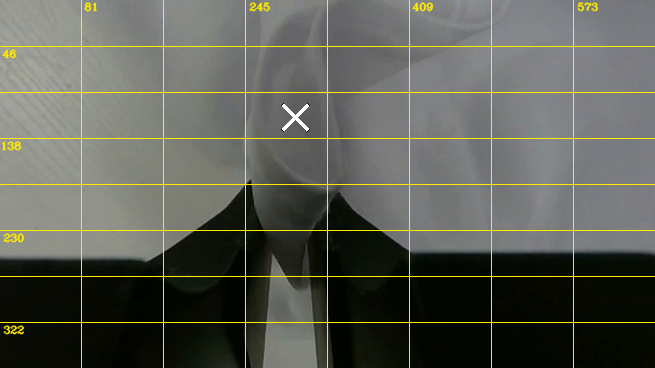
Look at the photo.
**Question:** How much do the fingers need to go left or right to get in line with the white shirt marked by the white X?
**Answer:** Close to 2 millimetres right.

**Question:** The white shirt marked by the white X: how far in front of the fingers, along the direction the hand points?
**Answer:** Approx. 15 millimetres.

